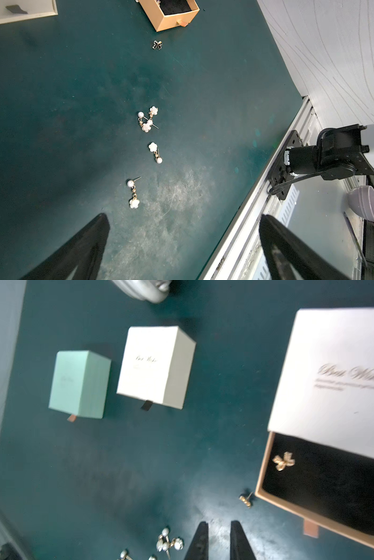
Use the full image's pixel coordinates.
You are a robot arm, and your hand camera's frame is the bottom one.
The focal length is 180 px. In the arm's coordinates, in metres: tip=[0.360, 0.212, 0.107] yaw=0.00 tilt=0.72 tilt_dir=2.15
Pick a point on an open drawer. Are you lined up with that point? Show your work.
Open drawer: pixel (341, 525)
Spot straight below the gripper: (259, 497)
Offset right in the picture ~ 0.066 m
Offset up in the picture ~ -0.009 m
Picture right, in the arm's axes = (cos(yaw), sin(yaw)) = (cos(0.00), sin(0.00)) = (1.000, 0.000)
Picture up, in the arm's axes = (-sin(yaw), cos(yaw)) = (0.000, 1.000)
Move = offset right * picture right + offset up * picture up = 0.066 * (1.000, 0.000) + (-0.009) * (0.000, 1.000) = (0.066, -0.009) m
Target = tip + move = (0.360, 0.212) + (0.066, -0.009) = (0.426, 0.203) m
Length of the move = sqrt(0.066**2 + (-0.009)**2) = 0.067 m
Lined up (within 0.02 m)? 0.067 >= 0.02, so no
